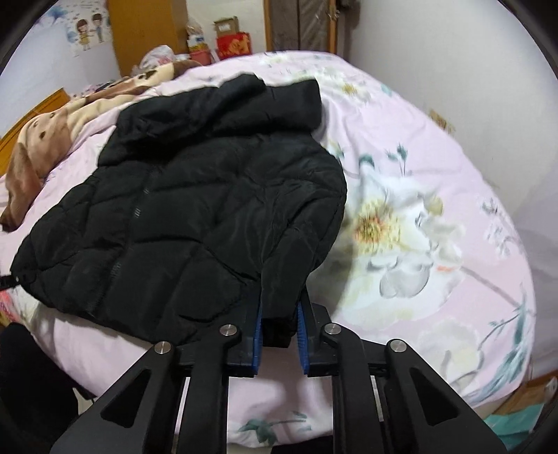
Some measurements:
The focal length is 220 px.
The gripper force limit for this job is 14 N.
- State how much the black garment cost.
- can't tell from the photo
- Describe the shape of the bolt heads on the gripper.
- round
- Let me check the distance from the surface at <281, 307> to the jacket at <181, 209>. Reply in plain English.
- About 16.7 cm, straight-line.
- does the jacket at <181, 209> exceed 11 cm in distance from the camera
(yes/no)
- yes
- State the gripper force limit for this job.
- 14 N
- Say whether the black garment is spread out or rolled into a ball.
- spread out
